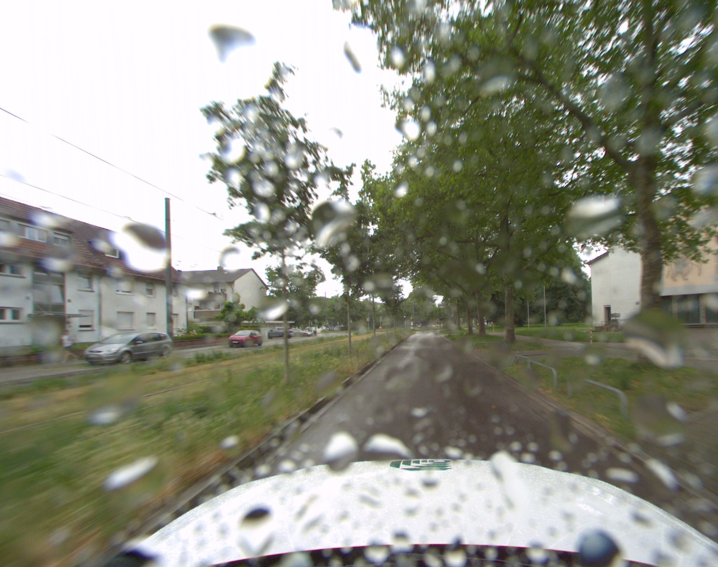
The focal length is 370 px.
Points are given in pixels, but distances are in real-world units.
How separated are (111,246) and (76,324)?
7.69m

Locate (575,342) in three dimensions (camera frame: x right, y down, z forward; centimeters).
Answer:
(1343, 352, 2091)

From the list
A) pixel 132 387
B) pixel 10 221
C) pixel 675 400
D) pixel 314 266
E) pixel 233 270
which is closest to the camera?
pixel 675 400

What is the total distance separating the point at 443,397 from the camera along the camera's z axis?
725 cm

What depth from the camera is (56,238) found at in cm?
3020

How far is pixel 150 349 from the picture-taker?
22.4 meters

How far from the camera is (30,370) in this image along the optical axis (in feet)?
60.3

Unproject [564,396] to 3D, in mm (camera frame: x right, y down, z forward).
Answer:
(3873, 2076, 6278)

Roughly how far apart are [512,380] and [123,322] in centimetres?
3352

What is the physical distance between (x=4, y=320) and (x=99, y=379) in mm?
17044

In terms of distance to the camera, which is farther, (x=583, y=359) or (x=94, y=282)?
(x=94, y=282)

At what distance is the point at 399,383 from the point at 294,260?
12.9 feet

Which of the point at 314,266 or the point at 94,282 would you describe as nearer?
the point at 314,266

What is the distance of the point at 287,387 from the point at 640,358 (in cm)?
905

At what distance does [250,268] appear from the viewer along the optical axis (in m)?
68.2

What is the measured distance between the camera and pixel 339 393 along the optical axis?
27.1 ft

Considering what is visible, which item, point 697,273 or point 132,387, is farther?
point 697,273

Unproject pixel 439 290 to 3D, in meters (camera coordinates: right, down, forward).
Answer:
(8.76, 0.71, 38.73)

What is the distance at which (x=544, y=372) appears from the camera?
9162mm

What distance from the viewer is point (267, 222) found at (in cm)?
762

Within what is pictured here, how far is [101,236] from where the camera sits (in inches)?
1455

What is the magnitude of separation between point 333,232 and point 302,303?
63.6m

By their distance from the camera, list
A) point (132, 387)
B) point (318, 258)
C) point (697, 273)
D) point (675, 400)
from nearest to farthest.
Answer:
1. point (675, 400)
2. point (132, 387)
3. point (318, 258)
4. point (697, 273)
